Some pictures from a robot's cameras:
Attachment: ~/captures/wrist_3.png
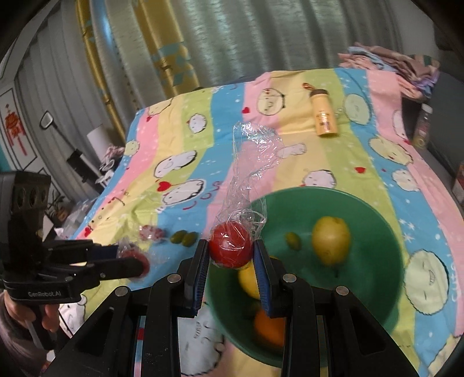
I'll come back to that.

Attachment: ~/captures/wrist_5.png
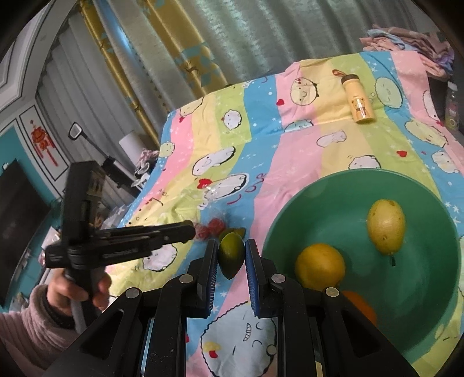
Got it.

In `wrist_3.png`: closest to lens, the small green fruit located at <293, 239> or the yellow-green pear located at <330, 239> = The yellow-green pear
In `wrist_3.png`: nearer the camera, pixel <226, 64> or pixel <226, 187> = Pixel <226, 187>
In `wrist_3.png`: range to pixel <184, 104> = 577 mm
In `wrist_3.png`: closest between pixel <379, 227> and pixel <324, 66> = Pixel <379, 227>
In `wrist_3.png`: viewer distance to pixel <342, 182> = 284 mm
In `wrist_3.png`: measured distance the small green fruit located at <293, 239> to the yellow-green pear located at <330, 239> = 59 mm
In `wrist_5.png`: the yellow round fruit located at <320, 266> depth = 139 mm
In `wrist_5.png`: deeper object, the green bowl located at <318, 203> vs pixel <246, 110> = Pixel <246, 110>
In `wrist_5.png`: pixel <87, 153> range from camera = 1412 mm
